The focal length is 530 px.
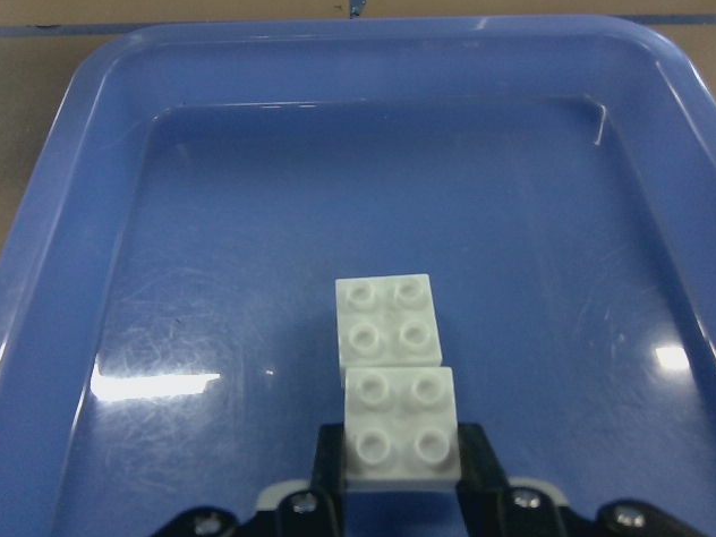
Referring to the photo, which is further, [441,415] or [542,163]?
[542,163]

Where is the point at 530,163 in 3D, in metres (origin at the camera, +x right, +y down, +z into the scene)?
(0.077, -0.047, 0.235)

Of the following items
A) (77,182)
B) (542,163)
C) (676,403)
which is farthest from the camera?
(542,163)

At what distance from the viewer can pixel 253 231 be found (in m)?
0.22

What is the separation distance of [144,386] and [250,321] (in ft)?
0.14

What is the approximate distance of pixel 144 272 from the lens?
20.6 centimetres

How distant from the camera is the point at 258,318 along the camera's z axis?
194mm

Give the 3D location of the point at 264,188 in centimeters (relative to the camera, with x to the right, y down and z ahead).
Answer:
(-4.0, -3.5, 22.8)

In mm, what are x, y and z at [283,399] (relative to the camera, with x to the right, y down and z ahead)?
(-25, 44, 177)

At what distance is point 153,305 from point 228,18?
187 millimetres

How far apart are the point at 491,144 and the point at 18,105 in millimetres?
232

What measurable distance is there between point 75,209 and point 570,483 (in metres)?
0.19

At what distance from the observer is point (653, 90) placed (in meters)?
0.23

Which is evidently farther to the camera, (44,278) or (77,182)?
(77,182)

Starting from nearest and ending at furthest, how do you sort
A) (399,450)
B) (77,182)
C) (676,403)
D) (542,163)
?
(399,450) < (676,403) < (77,182) < (542,163)

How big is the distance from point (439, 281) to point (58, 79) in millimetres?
224

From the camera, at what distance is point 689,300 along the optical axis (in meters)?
0.19

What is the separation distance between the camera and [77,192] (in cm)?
19.7

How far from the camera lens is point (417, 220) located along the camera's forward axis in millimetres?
218

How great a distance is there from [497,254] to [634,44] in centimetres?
12.0

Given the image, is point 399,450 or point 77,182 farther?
point 77,182

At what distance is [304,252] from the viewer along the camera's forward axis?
0.21 meters

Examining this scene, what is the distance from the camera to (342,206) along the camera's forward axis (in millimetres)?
222
